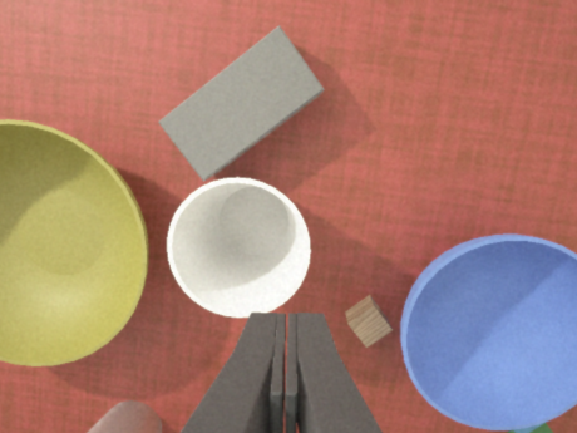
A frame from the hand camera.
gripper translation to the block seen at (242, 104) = left 3.5 cm, up 7.8 cm, forward 21.3 cm
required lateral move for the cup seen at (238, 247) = left
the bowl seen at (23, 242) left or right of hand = left
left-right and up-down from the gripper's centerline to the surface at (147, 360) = left 12.9 cm, down 14.2 cm
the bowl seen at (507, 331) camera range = 39.3 cm
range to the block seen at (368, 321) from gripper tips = 25.1 cm
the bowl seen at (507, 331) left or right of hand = right
